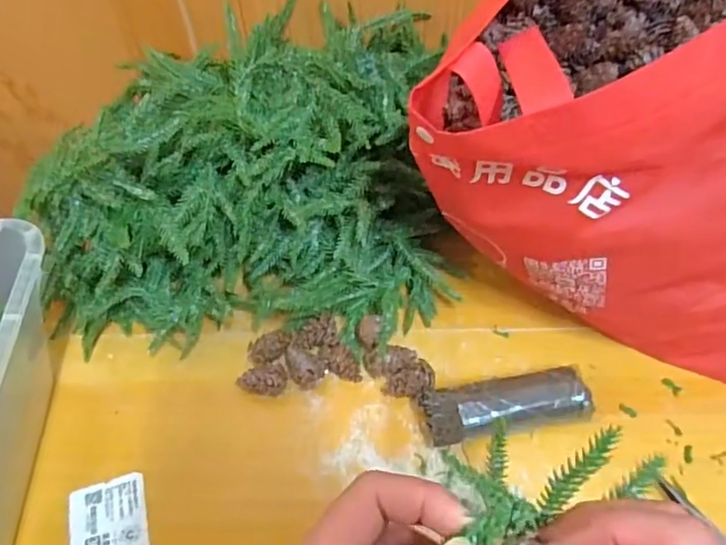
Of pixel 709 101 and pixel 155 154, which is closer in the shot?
pixel 709 101

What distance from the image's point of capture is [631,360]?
1.469 ft

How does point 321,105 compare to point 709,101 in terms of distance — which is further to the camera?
point 321,105

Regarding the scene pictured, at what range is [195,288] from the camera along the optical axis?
0.453 m

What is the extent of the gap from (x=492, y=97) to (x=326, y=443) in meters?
0.248

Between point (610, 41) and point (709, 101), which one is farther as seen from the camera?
point (610, 41)

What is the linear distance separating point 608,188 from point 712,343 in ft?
0.534

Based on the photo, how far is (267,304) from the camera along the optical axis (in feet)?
1.473

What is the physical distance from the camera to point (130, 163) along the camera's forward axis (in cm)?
44.1

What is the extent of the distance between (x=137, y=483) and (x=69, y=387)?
3.95 inches

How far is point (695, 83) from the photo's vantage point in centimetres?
29.3

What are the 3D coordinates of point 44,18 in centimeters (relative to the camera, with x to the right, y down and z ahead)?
(-32.9, -26.2, 60.2)

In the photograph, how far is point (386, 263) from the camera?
1.558ft

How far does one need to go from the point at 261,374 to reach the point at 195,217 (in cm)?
12.1

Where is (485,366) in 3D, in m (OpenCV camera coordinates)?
(0.091, 0.070, 0.446)

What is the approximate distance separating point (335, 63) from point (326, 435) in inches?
10.99

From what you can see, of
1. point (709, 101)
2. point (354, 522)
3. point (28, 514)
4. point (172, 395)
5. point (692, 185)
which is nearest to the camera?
point (354, 522)

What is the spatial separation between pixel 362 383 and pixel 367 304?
0.061 meters

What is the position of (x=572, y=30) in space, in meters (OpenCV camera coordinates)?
(0.157, -0.182, 0.452)

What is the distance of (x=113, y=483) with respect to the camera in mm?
396

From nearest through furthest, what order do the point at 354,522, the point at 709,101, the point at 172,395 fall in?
the point at 354,522 → the point at 709,101 → the point at 172,395

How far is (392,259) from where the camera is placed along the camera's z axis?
18.85 inches

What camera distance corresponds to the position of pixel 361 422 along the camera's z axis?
1.370 feet
